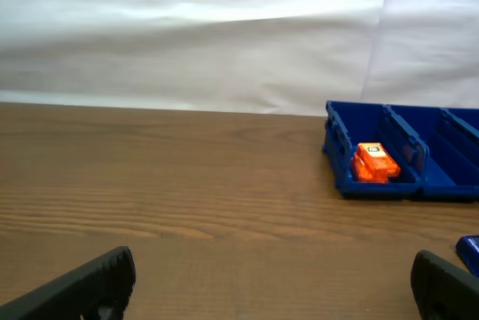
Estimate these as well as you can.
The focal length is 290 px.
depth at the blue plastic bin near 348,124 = 475 mm
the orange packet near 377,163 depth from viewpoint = 382 mm
